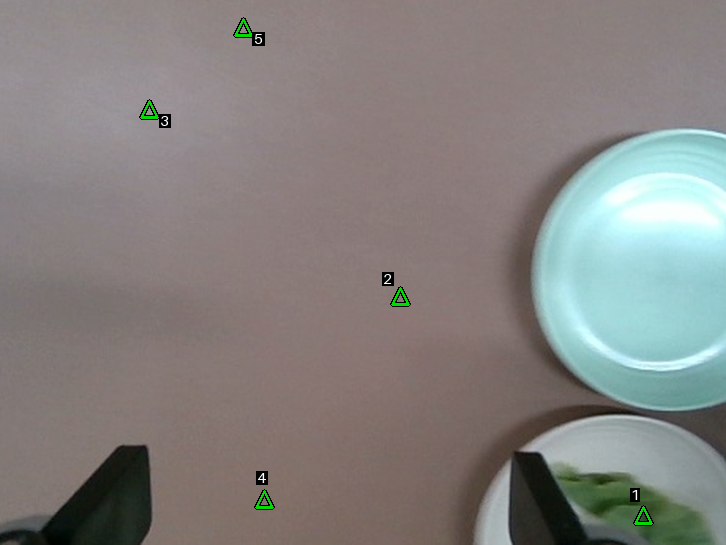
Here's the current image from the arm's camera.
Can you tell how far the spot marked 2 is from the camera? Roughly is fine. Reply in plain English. The camera is separated from the spot marked 2 by 46 cm.
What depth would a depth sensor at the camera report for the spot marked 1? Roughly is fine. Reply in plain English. As far as I can tell, the spot marked 1 is 46 cm from the camera.
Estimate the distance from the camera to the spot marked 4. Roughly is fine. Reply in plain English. The spot marked 4 has a depth from the camera of 48 cm.
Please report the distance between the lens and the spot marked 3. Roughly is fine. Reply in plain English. The estimated depth of the spot marked 3 from the camera is 44 cm.
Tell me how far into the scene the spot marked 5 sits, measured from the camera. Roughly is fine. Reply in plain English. The estimated depth of the spot marked 5 from the camera is 43 cm.
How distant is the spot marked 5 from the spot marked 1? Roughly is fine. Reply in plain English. Measured in 3D, the distance from the spot marked 1 to the spot marked 5 is 46 cm.
